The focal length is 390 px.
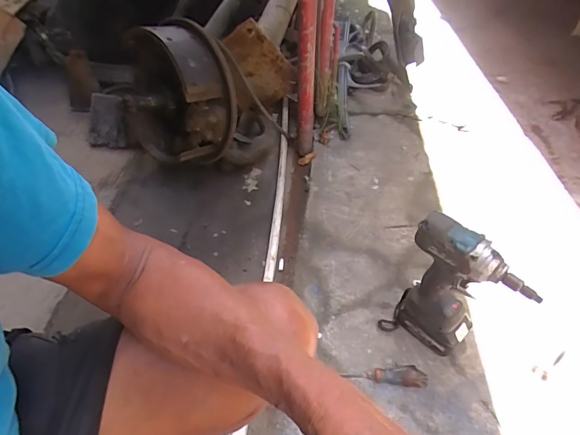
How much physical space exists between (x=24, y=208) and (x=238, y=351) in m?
0.174

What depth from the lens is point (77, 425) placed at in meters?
0.362

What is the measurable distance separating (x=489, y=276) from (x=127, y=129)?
3.136ft

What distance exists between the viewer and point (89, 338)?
397 mm

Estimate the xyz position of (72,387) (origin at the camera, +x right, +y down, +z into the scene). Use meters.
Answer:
(-0.209, 0.164, 0.372)

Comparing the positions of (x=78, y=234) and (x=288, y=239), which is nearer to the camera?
(x=78, y=234)

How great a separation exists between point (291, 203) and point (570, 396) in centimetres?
63.1

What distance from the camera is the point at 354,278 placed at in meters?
0.789

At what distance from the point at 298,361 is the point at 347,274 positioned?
524mm

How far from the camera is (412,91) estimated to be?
4.236 feet

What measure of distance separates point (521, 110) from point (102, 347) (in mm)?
1308

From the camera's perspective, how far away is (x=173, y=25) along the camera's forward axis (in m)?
0.780

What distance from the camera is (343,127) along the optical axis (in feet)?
3.578

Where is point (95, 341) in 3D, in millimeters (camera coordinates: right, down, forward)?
(-199, 127, 395)

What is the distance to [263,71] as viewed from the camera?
90.9 cm

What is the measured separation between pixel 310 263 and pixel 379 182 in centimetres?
30.9

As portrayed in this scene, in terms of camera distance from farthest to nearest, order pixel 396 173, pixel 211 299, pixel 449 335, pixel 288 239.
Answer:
pixel 396 173, pixel 288 239, pixel 449 335, pixel 211 299

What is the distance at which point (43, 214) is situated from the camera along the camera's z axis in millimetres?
246

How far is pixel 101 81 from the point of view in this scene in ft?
3.915

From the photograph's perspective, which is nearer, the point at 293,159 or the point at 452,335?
the point at 452,335

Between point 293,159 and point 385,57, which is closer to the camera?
point 293,159

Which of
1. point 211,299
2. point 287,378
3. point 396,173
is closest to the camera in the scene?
point 287,378

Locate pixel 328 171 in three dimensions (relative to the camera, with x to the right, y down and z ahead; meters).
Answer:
(0.102, -0.119, 1.011)
